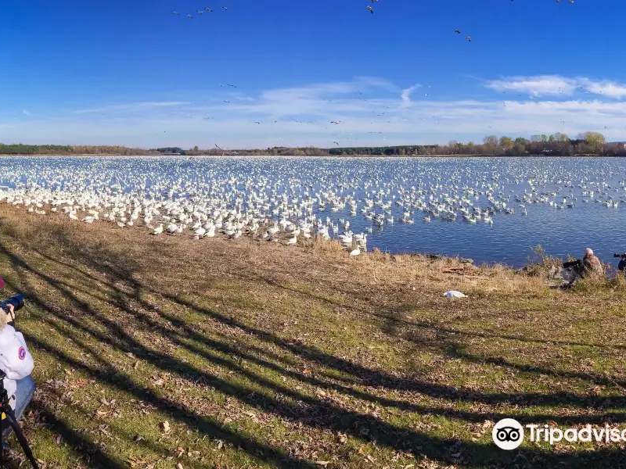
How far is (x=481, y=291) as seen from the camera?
14.9 m

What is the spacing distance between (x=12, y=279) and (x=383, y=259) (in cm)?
1451

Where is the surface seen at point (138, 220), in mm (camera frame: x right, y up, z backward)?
(-11064, 866, -32693)

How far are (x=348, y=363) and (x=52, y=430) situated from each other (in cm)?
468

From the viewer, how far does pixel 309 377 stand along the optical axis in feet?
27.6

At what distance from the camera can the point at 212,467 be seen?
19.4 ft

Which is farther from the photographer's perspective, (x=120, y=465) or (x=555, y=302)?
(x=555, y=302)

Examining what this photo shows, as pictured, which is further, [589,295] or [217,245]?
[217,245]

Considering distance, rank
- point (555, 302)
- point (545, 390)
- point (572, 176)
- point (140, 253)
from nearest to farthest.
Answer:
1. point (545, 390)
2. point (555, 302)
3. point (140, 253)
4. point (572, 176)

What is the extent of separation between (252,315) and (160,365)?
320 centimetres

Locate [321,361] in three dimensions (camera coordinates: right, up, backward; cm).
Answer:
(15, -224, -909)

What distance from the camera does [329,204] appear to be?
44586mm

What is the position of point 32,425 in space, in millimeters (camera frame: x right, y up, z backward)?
(-3477, -2371, -6412)

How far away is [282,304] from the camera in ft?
41.2

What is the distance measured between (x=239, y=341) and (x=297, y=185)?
172 ft

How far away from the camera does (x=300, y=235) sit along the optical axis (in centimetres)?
2800

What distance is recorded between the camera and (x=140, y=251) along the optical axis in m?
19.0

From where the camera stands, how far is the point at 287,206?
40.3 meters

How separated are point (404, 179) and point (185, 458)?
234ft

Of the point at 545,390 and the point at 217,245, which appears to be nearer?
the point at 545,390

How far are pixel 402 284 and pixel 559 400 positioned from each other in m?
8.57

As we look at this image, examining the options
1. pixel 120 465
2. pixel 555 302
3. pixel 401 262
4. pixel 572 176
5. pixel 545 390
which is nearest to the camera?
pixel 120 465

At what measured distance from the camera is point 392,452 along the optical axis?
6299mm
